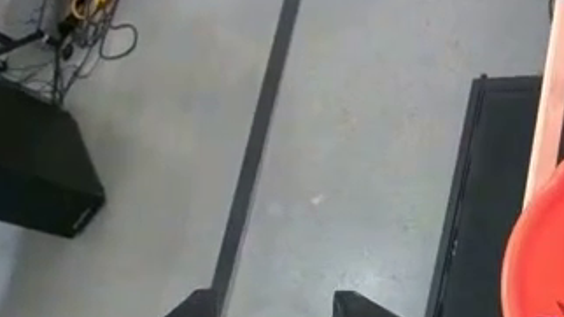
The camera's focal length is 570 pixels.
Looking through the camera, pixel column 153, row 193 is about 205 cm away.
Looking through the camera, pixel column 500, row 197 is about 83 cm away.
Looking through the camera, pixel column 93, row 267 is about 213 cm away.
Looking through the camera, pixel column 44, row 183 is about 199 cm away.
